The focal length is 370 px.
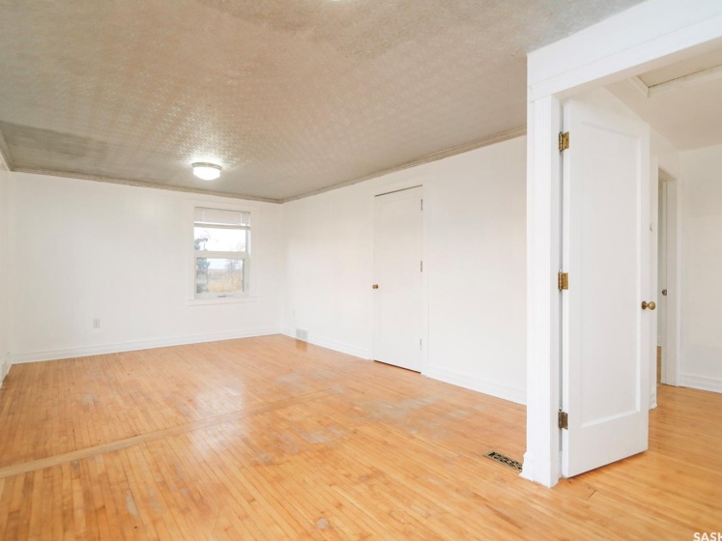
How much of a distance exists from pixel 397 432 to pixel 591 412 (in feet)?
4.13

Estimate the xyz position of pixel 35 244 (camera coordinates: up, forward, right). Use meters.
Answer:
(0.32, 4.63, -4.09)

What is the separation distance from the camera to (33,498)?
1918 millimetres

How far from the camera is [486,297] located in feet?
11.5

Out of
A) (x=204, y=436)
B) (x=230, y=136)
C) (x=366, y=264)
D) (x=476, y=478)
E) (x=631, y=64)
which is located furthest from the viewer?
(x=366, y=264)

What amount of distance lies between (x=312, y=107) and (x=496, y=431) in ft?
9.10

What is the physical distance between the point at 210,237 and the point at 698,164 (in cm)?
631

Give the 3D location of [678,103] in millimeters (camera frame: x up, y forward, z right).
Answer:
(1215, 2666, 2310)

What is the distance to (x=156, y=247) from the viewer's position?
5458 mm

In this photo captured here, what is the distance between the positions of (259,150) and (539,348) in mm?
3181

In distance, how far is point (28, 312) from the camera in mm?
4583

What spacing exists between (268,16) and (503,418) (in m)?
3.08

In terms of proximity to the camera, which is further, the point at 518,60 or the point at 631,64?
the point at 518,60

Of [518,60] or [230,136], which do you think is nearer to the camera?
[518,60]

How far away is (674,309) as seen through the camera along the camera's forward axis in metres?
3.74

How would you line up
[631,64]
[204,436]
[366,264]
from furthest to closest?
1. [366,264]
2. [204,436]
3. [631,64]

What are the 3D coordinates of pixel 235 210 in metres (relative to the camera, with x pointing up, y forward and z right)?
(1.02, 6.21, -2.12)

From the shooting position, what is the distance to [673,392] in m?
3.52

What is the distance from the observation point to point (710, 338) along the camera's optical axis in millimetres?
3558

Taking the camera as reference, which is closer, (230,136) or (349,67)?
(349,67)

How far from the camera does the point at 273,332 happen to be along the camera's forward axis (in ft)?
21.7

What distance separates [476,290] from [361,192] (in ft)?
7.28

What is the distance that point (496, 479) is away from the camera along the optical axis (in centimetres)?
207
